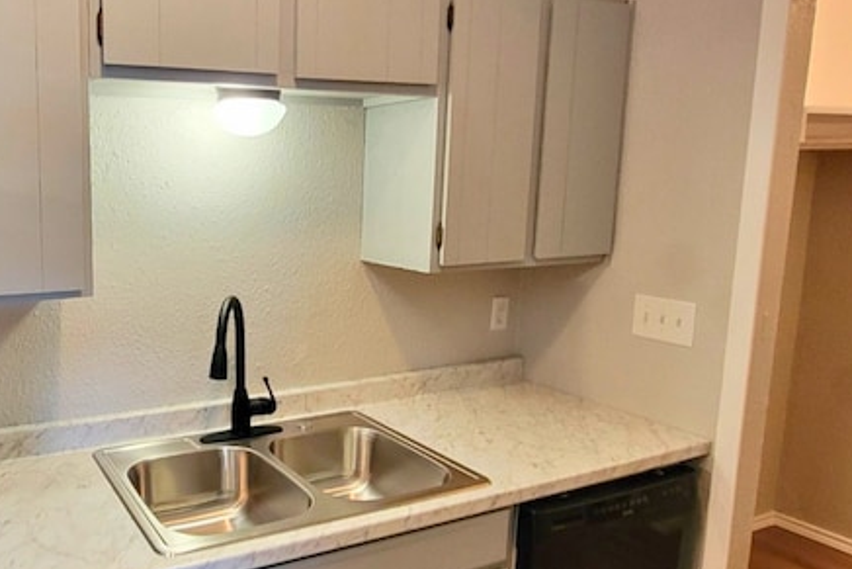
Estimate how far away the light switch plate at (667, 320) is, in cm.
219.9
